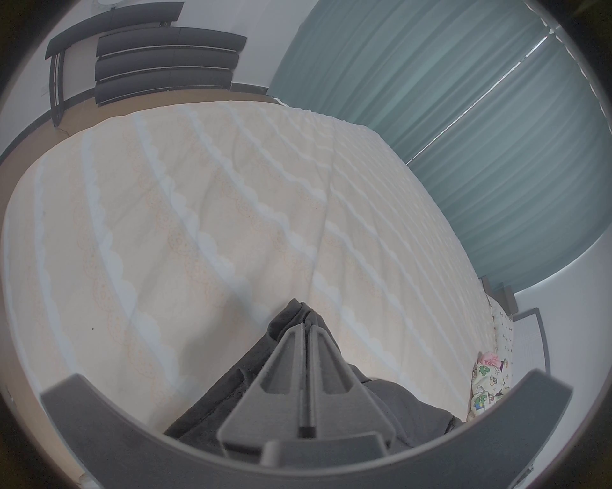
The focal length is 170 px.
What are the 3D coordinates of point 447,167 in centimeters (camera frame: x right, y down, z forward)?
(110.3, -59.5, 97.0)

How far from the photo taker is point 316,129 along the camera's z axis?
1.286 feet

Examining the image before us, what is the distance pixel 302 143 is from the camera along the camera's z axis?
0.312 metres

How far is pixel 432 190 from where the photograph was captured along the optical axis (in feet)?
3.694

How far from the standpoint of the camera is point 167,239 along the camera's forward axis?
0.117 metres

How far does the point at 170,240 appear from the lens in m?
0.118

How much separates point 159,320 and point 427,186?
1.621m

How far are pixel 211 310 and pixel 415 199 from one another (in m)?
0.745

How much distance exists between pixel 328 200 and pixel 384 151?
697mm

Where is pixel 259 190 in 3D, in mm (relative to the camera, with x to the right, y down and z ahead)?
(-57, -67, 197)

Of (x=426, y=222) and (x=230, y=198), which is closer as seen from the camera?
(x=230, y=198)

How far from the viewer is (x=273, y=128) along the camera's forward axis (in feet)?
0.942

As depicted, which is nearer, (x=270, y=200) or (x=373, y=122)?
(x=270, y=200)

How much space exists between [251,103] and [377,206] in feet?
1.191

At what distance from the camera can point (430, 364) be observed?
21.4cm

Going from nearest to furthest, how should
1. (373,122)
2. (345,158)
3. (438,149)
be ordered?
(345,158) → (438,149) → (373,122)

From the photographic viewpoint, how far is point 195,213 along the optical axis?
0.141 m

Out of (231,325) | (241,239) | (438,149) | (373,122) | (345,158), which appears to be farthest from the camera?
(373,122)

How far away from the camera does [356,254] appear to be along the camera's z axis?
227 millimetres

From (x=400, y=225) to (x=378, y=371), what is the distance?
0.319 metres

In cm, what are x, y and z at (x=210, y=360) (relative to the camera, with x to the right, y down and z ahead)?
(-7.0, 8.5, 9.6)

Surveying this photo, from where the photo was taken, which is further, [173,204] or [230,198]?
[230,198]

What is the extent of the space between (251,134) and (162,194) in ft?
0.607
